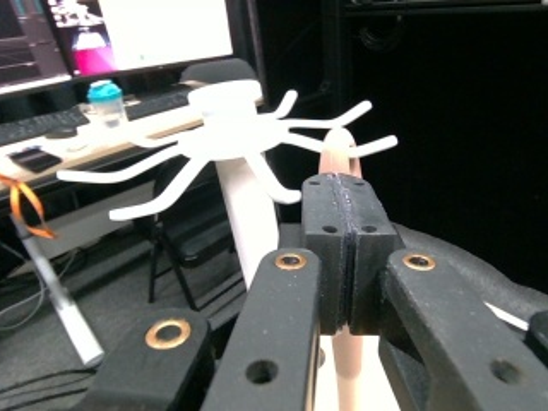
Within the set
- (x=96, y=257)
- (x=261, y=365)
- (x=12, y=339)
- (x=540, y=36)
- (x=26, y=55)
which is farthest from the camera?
(x=96, y=257)

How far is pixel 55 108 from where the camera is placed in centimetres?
150.6

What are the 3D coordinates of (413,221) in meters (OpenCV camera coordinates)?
(0.599, 0.070, 1.543)

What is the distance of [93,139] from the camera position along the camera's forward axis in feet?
3.874

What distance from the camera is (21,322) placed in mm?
1613

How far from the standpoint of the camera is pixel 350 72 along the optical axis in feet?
4.480

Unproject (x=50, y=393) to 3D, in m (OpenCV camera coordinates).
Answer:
(-0.741, 0.626, 1.305)

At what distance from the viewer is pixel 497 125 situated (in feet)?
3.637

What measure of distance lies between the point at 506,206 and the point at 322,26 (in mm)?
893

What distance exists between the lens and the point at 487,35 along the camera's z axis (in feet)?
3.322

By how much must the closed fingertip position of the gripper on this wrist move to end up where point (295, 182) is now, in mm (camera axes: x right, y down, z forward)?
(75, -100, 1473)

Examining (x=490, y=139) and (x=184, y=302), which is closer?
(x=490, y=139)

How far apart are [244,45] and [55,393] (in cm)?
155.3

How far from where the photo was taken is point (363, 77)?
1.391m

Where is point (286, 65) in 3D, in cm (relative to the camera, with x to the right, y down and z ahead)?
(5.0, -51.2, 136.4)

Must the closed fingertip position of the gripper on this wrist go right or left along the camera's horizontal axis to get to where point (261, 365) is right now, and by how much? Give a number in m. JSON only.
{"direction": "left", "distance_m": 0.022}

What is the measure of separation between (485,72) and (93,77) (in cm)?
136.0

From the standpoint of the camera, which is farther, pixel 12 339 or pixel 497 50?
pixel 12 339

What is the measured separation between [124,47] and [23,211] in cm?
84.4

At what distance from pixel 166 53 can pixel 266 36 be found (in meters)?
0.494

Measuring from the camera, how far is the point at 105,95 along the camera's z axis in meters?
1.107

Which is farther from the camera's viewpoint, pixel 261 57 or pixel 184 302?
pixel 184 302

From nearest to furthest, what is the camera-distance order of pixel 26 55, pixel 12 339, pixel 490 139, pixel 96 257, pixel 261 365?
pixel 261 365 → pixel 490 139 → pixel 26 55 → pixel 12 339 → pixel 96 257

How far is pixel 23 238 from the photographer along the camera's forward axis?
1408 mm

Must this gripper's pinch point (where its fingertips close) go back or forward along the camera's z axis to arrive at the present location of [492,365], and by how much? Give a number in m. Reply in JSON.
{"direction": "back", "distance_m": 0.061}

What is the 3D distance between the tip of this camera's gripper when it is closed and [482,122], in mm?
1248

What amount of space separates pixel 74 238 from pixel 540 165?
1720 millimetres
